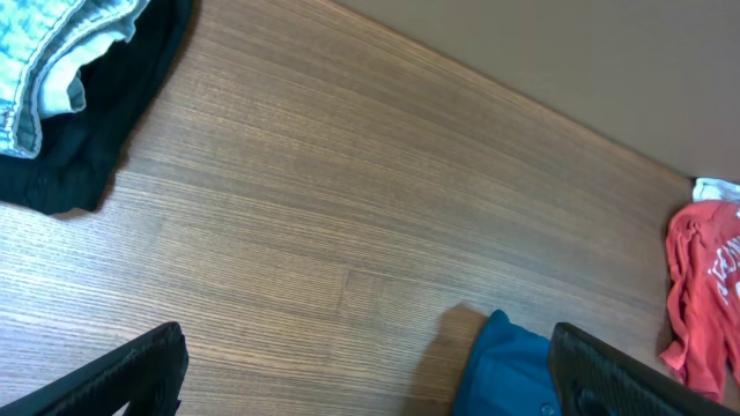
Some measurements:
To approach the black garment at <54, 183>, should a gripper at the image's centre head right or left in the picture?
left
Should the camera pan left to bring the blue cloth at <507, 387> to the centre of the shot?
no
